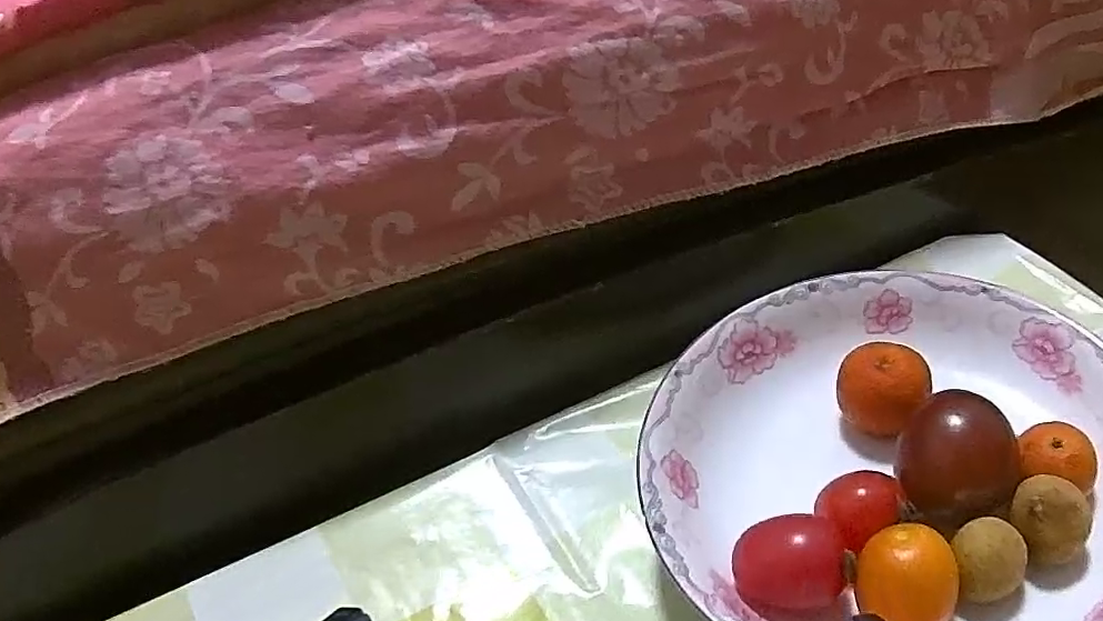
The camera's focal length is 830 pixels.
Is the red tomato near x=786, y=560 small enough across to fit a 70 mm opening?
Yes.

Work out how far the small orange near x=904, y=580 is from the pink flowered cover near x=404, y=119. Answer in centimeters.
21.3 cm.

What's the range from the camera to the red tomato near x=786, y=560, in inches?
9.0 in.

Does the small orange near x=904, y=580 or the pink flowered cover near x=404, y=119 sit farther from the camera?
The pink flowered cover.

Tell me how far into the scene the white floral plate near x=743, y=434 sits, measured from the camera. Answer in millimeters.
288 mm.

